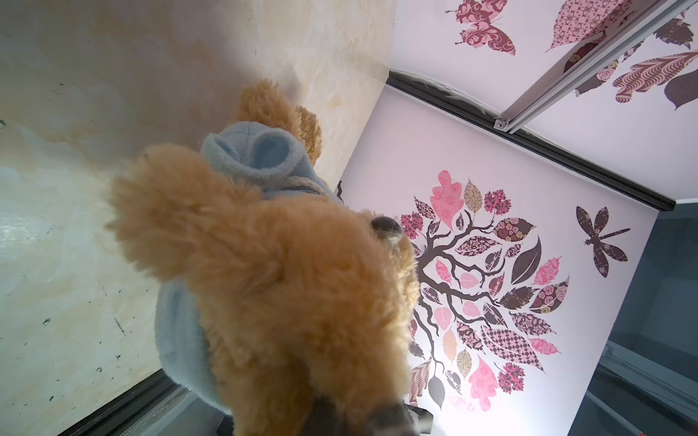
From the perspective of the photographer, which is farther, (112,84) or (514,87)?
(514,87)

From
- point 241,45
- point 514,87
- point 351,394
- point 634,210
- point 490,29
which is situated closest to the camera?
point 351,394

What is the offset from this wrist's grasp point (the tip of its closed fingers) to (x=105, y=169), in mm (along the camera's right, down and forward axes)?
(-152, -73, 56)

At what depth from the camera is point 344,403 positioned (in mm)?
62

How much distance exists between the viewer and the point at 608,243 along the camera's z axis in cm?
75.8

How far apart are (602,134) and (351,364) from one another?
0.908 meters

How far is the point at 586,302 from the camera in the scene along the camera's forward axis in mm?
757

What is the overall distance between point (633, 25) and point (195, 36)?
24.70 inches

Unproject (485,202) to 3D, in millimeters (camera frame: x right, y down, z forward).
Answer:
(435, -14, 799)

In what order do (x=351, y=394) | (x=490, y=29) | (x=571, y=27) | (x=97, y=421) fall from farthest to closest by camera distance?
(x=490, y=29) > (x=571, y=27) > (x=97, y=421) > (x=351, y=394)

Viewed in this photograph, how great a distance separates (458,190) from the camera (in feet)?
2.655

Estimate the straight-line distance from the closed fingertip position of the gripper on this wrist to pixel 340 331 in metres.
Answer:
0.026

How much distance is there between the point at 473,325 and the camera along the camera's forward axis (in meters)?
0.781

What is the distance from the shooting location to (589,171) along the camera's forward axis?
764 millimetres

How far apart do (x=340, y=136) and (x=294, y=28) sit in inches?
13.00

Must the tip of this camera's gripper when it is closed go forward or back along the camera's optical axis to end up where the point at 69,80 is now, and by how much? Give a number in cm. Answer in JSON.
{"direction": "forward", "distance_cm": 2.6}

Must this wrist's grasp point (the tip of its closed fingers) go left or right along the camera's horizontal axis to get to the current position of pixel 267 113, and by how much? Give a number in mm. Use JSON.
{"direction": "left", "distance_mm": 65}

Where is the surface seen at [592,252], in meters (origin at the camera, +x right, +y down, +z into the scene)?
(0.750, 0.133, 0.761)

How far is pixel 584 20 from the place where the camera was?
45.4 cm

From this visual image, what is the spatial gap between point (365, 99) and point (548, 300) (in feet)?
2.637

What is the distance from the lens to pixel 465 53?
0.653 metres

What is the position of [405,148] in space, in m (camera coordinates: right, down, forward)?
(0.180, -0.188, 0.831)

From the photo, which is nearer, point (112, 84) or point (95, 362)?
point (112, 84)

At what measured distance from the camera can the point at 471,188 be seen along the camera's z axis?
80.6 centimetres

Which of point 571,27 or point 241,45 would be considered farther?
point 571,27

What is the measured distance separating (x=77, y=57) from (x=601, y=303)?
1.158 metres

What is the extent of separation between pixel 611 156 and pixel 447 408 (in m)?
0.865
